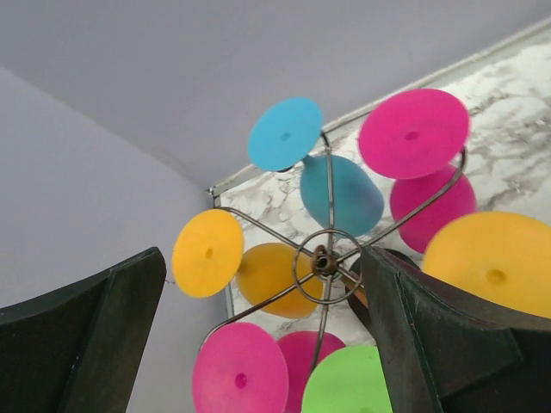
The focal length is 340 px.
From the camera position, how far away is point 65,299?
0.085m

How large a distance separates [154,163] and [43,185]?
25.5cm

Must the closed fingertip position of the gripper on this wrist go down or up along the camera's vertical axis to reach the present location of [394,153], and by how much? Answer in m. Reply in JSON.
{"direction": "up", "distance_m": 0.059}

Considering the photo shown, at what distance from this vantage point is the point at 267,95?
62.0 cm

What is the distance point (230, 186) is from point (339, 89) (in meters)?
0.321

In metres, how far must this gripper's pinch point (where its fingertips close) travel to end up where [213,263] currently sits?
0.138

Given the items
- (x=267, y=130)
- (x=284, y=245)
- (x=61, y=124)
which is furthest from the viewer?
(x=61, y=124)

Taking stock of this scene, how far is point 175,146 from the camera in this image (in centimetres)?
68.4

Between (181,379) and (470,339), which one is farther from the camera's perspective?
(181,379)

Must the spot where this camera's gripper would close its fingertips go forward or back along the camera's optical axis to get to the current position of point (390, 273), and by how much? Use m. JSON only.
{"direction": "back", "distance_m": 0.037}

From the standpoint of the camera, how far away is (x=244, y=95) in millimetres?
611

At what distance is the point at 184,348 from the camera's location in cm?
55.5

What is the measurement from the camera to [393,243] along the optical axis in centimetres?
55.2

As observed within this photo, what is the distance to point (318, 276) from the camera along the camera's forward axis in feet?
0.822

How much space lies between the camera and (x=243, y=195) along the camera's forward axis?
29.44 inches

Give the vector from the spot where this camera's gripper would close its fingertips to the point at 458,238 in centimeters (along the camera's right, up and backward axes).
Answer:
(11.3, 0.2, -4.8)

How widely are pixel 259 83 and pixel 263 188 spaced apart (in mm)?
221

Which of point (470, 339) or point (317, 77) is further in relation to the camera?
point (317, 77)

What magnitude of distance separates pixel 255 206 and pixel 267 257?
38.7cm

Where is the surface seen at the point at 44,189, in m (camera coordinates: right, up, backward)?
(-0.315, 0.029, -0.448)

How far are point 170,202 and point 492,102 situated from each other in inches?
24.04

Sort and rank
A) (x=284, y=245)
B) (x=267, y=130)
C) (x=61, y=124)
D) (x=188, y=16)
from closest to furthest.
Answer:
(x=267, y=130)
(x=284, y=245)
(x=188, y=16)
(x=61, y=124)

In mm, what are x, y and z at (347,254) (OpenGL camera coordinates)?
(51, -32, -249)

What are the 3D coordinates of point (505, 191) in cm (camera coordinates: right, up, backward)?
(34.0, 2.9, -50.0)

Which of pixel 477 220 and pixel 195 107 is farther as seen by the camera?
pixel 195 107

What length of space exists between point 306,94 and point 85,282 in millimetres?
596

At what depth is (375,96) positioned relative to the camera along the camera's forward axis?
668mm
